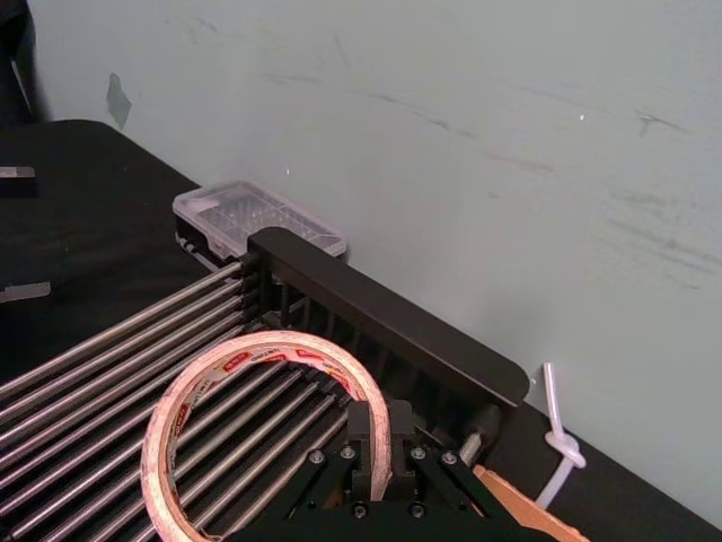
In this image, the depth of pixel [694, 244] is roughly 24 centimeters.
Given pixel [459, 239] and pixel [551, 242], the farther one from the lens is pixel [459, 239].
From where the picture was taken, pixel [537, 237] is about 30 centimeters away.
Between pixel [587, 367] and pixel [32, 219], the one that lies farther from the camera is pixel [32, 219].
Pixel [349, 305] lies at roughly 28 centimeters from the camera.
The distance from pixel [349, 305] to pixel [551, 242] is 14 centimeters.
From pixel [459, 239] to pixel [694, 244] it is 15 centimeters.
